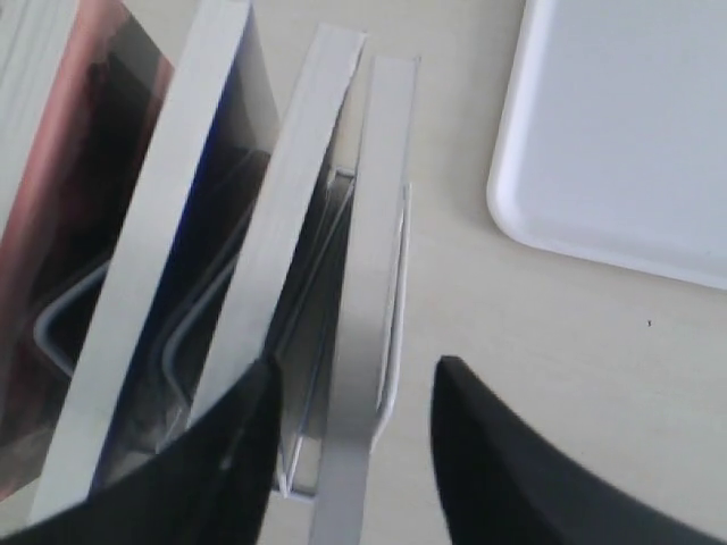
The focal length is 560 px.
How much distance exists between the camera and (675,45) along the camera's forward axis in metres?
0.336

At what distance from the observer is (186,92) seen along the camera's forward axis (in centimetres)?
13.0

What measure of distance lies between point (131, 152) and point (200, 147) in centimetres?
7.1

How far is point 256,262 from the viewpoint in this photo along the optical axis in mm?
125

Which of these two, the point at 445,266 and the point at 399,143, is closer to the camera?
the point at 399,143

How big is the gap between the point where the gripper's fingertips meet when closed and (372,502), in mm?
233

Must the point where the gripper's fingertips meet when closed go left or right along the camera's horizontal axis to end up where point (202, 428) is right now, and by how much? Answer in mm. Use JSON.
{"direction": "left", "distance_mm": 24}

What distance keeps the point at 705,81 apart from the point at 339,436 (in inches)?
13.11

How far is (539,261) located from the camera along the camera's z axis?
0.334 metres

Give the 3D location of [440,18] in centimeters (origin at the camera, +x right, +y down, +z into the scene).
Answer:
(4.9, -14.3, 34.8)

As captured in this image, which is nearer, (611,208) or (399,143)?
(399,143)

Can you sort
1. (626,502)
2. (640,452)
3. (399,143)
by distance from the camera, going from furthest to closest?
(640,452) > (399,143) > (626,502)

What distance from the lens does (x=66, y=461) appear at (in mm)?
112

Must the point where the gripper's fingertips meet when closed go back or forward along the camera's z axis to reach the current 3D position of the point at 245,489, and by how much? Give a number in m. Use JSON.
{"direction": "back", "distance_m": 0.034}

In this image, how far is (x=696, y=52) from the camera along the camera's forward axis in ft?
1.099

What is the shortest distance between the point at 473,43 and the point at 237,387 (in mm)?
303

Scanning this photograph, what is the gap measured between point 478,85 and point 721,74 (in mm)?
141

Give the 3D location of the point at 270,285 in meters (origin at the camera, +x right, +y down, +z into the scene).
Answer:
(-0.020, 0.008, 0.125)

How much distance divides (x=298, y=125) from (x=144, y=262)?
46mm

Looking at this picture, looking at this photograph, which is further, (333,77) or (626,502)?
(333,77)

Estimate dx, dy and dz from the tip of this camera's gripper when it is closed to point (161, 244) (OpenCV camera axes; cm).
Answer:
(-4.3, -3.3, 0.3)

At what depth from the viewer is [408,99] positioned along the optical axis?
0.125 meters

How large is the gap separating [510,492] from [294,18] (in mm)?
333

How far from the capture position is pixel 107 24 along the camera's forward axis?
15.2 cm

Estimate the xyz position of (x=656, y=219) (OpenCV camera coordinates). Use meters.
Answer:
(0.170, -0.017, 0.327)

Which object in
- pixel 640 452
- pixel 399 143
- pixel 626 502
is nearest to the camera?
pixel 626 502

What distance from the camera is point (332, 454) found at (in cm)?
11.1
